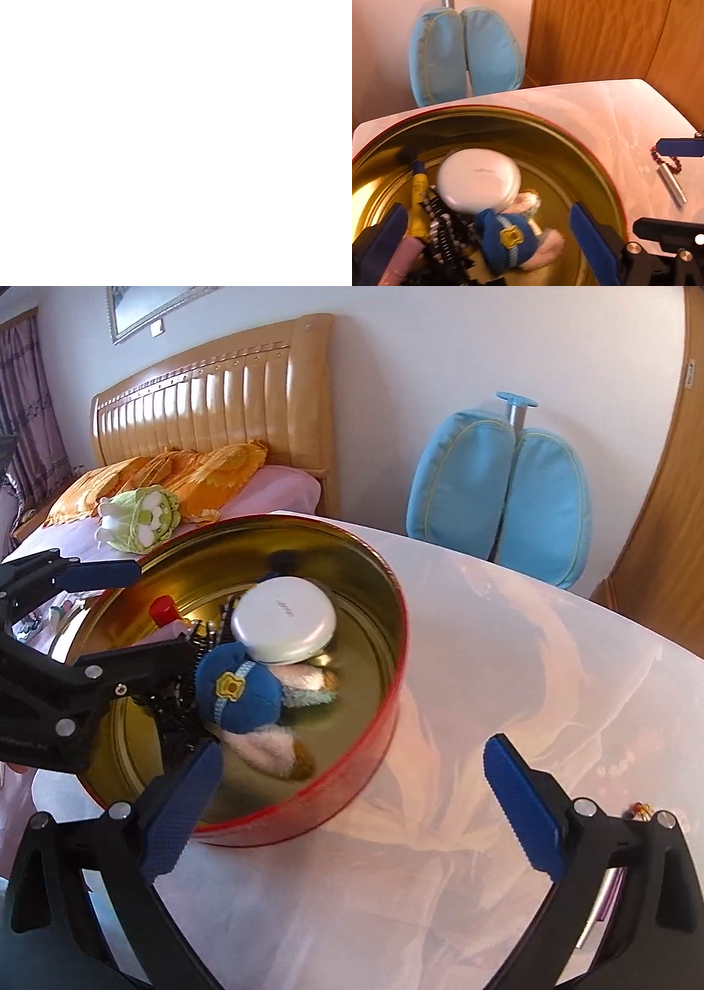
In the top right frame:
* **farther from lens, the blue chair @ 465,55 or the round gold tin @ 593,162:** the blue chair
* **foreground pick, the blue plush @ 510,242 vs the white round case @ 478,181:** the blue plush
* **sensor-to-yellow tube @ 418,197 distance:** 20.4 cm
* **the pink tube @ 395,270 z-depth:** 13.4 cm
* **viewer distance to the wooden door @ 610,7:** 61.8 cm
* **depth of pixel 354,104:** 85.7 cm
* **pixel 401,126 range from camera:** 20.1 cm
